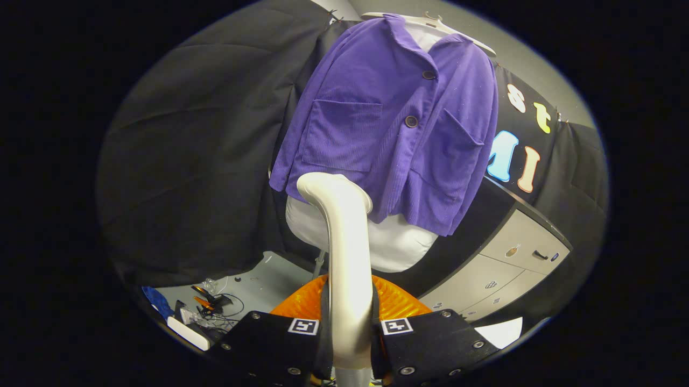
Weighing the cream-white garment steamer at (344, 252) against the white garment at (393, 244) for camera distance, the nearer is the cream-white garment steamer.
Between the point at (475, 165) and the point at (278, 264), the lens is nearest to the point at (475, 165).
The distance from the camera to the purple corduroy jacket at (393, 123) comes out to 24.2 centimetres.
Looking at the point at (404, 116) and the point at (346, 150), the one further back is the point at (346, 150).
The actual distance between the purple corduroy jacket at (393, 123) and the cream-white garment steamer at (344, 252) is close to 22.7 centimetres.
